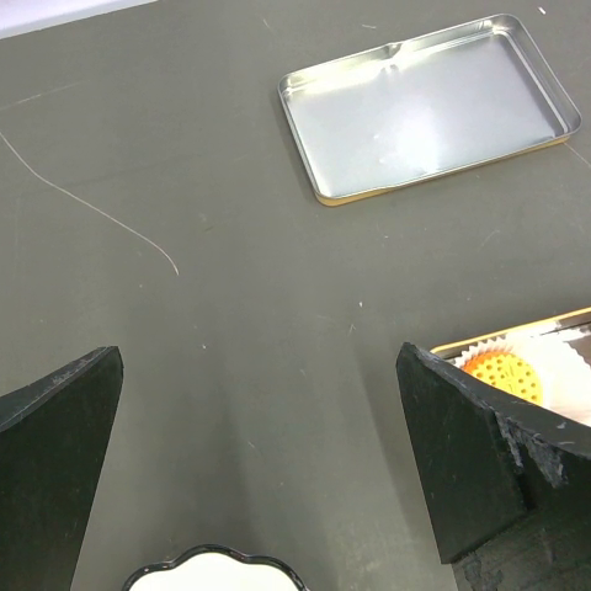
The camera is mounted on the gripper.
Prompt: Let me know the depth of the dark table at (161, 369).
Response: about 31.4 cm

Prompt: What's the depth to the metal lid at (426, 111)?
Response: about 36.0 cm

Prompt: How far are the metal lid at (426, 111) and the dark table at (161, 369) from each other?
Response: about 27.1 cm

